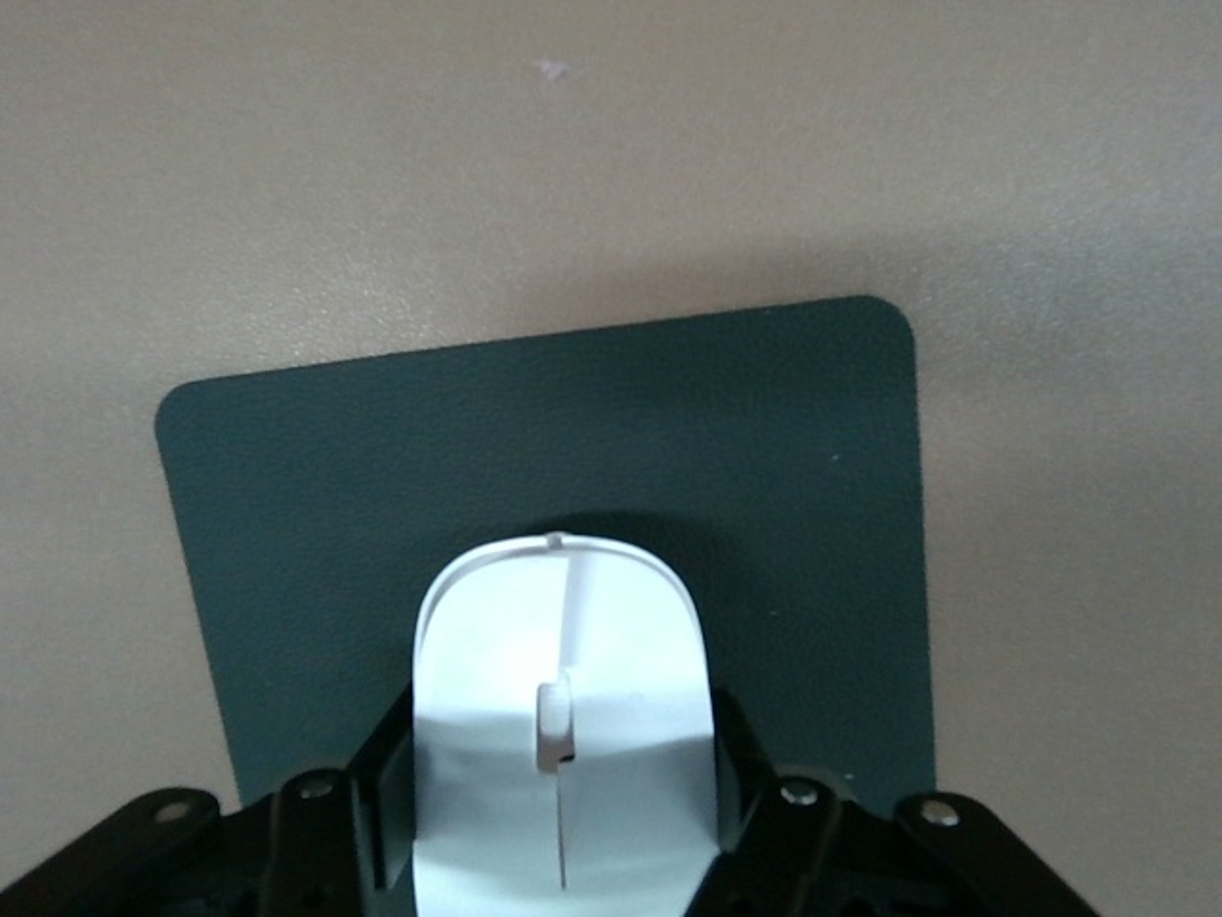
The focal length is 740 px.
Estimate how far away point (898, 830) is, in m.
0.106
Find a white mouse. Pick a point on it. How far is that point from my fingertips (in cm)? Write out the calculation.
Where the fingertips would meet: pixel (570, 746), depth ≈ 16.4 cm
White mouse: pixel (566, 784), depth ≈ 13.5 cm
Ahead = object depth - fingertip depth = 13.5 - 16.4 = -2.9 cm
Right of the fingertips ≈ 0.1 cm
Down from the fingertips ≈ -0.4 cm
Distance = sqrt(ahead^2 + right^2 + down^2) = sqrt((-2.9)^2 + 0.1^2 + (-0.4)^2) = 2.9 cm
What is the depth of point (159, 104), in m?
0.151
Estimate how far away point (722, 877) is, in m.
0.088
